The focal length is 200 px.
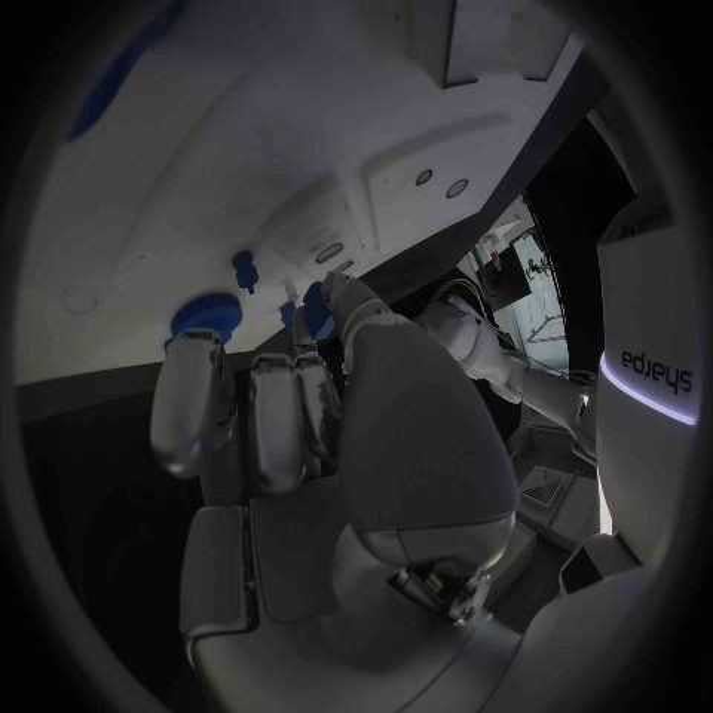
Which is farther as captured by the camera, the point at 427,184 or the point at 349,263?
the point at 349,263

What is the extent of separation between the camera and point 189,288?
0.347ft

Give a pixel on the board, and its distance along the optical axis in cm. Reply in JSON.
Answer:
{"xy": [225, 165], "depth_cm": 5.8}

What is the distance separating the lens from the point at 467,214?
0.679ft

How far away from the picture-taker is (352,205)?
12.6 cm

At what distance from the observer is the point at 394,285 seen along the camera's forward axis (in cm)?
42.9

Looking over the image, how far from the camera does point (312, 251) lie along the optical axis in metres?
0.14

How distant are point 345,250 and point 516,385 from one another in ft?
1.75

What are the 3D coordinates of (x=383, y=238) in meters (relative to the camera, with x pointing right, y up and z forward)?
(0.031, 0.090, 0.178)

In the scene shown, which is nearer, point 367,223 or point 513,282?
point 367,223

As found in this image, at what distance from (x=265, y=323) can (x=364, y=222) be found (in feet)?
0.53

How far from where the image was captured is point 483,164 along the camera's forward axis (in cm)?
11.5

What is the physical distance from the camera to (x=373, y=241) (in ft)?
0.60

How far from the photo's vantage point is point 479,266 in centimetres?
131.4

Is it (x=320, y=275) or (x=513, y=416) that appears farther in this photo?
(x=513, y=416)

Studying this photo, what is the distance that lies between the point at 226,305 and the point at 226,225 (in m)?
0.06

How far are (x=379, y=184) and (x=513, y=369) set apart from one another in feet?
1.74

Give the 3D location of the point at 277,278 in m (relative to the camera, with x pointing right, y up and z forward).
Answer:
(-0.066, 0.055, 0.166)
